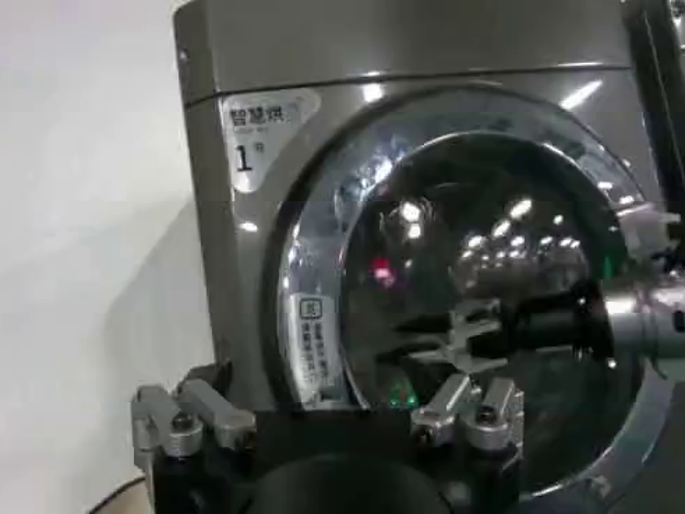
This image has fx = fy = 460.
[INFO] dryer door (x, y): <469, 210>
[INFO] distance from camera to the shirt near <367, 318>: Not found.
